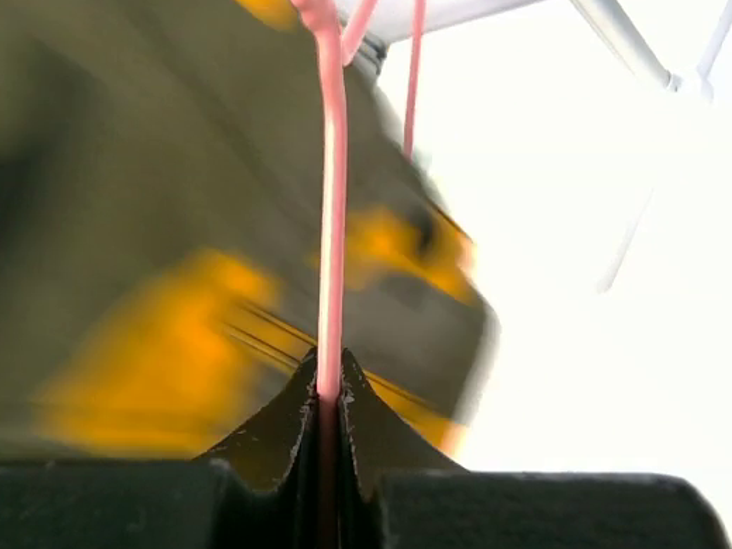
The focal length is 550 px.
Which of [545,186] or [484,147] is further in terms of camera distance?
[484,147]

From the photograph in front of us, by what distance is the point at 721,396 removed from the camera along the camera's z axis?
39.3cm

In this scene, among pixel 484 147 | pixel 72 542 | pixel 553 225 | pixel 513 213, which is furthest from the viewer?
pixel 484 147

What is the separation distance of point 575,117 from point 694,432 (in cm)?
32.0

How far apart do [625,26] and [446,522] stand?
45.6 cm

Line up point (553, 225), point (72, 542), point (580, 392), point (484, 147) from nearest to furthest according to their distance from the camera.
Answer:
1. point (72, 542)
2. point (580, 392)
3. point (553, 225)
4. point (484, 147)

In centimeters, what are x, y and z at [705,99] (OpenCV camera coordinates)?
(27.9, -14.4, 46.3)

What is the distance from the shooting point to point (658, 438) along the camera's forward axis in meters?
0.413

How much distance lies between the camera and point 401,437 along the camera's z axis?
0.089 metres

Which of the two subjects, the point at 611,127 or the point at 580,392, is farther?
the point at 611,127

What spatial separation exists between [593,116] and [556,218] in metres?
0.109

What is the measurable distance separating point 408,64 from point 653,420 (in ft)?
1.982

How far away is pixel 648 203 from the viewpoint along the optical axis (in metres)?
0.479

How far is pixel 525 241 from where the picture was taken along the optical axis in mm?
562

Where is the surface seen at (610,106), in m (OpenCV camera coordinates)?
(0.235, -0.162, 0.540)

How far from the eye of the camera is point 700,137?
46.5 centimetres

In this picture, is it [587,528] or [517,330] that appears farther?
[517,330]

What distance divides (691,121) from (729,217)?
0.306 feet

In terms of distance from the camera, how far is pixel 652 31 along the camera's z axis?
531mm

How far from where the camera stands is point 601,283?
47.6cm

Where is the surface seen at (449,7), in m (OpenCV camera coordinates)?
(0.114, -0.363, 0.756)

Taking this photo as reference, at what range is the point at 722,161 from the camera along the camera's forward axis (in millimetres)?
446

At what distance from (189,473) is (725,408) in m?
0.449
